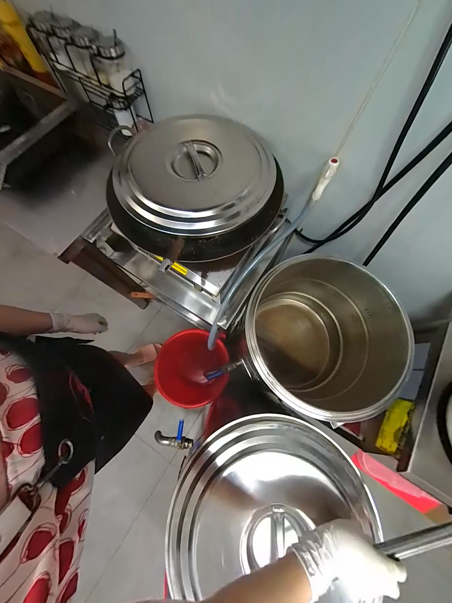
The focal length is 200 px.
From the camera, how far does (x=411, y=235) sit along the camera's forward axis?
2.001ft

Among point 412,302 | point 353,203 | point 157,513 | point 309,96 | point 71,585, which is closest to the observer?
point 71,585

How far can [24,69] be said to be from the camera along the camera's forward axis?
0.742 meters

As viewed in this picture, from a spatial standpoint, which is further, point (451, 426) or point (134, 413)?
point (134, 413)

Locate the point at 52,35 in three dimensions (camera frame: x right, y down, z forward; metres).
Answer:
(-0.516, -0.791, 0.592)

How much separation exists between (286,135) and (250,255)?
0.326 meters

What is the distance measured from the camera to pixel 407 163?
0.447 m

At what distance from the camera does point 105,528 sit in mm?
1045

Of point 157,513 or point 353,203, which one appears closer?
point 353,203

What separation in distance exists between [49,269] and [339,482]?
211.6cm

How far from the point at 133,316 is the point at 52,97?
1.050 m

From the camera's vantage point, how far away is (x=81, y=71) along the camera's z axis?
635 millimetres

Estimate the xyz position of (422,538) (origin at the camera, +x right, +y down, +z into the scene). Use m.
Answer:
(0.336, 0.404, 0.340)

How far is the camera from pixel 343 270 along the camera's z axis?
0.587 metres

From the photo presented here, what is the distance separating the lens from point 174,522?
398 millimetres

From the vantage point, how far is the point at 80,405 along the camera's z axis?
30.0 centimetres

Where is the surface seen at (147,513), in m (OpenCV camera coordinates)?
(-0.430, 1.159, 1.089)

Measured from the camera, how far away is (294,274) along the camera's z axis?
0.665m

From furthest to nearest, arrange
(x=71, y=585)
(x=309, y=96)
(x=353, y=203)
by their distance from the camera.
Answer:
1. (x=353, y=203)
2. (x=309, y=96)
3. (x=71, y=585)

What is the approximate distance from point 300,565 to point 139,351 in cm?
114.7

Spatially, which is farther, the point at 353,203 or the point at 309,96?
the point at 353,203

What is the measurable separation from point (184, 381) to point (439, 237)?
1.324 metres

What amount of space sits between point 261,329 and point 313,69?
0.787 meters
